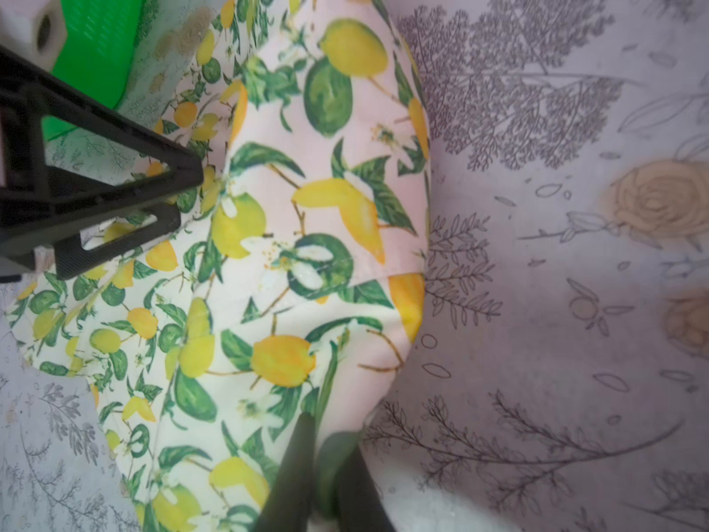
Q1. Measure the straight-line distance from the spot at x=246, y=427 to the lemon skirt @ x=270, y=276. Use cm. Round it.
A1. They're about 5 centimeters apart.

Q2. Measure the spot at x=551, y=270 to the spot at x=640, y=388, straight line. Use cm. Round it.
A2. They're about 4 centimeters apart.

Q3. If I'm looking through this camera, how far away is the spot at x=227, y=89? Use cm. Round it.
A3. Roughly 21 centimeters.

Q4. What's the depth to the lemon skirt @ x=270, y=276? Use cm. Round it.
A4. Depth: 10 centimeters.

